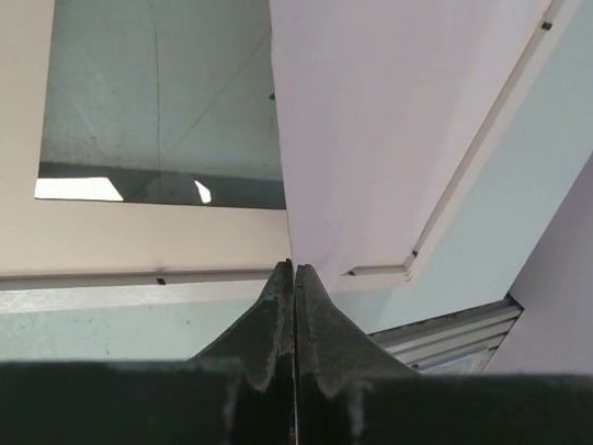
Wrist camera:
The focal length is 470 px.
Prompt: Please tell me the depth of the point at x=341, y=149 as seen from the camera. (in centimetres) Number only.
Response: 29.2

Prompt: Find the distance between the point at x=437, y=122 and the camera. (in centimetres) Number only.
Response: 32.0

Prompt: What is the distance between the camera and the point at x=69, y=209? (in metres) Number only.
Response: 0.240

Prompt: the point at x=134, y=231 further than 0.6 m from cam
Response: No

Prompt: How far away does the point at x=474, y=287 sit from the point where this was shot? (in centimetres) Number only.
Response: 52.9

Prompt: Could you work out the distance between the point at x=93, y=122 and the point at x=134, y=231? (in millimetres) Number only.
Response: 63

